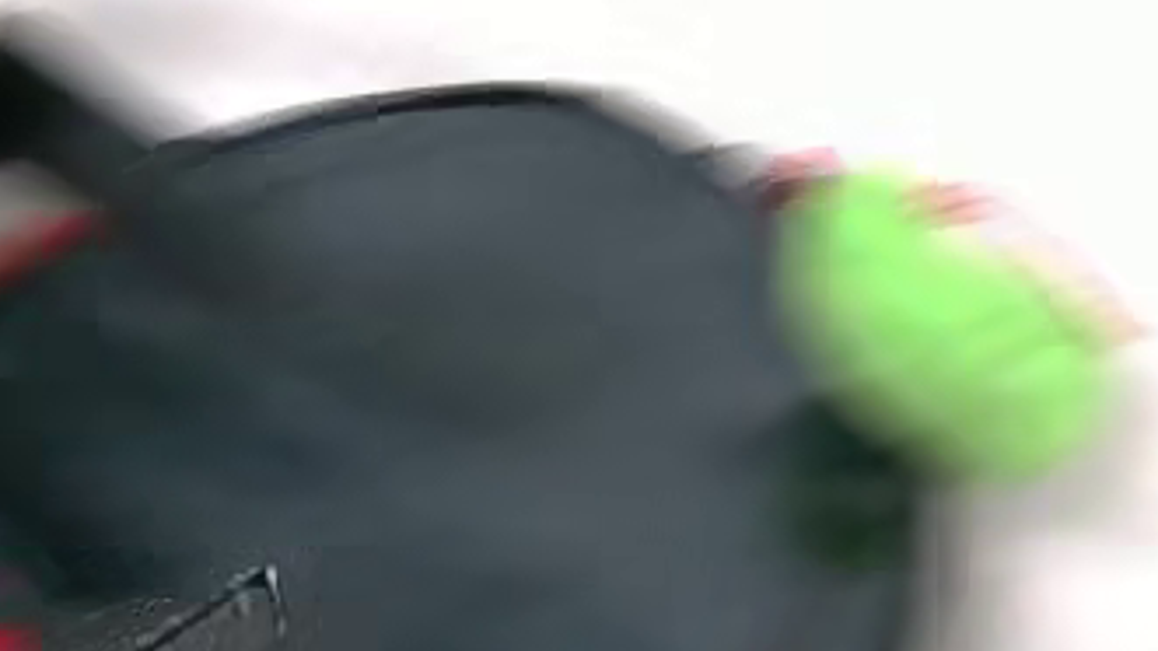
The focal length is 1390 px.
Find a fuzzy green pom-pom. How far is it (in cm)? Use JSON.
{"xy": [946, 348], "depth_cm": 21.9}
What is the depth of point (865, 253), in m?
0.227
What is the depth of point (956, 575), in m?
0.226
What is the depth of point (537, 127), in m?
0.270
